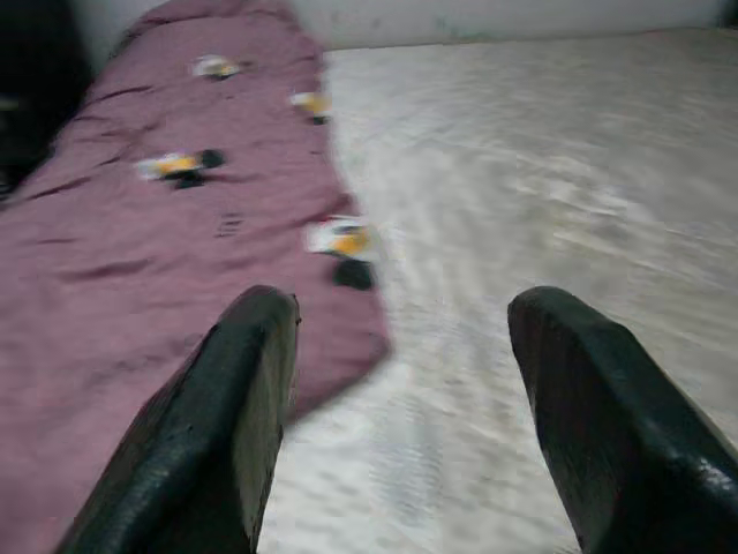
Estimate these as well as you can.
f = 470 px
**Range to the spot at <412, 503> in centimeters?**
~33 cm

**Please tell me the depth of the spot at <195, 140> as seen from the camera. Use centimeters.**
~78 cm

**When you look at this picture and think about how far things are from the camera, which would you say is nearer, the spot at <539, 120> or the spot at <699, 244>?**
the spot at <699, 244>

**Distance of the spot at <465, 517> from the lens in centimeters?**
~32 cm

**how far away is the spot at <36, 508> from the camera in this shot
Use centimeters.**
~27 cm

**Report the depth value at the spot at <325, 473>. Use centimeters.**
~35 cm

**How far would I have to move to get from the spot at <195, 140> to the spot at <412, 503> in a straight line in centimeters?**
~67 cm

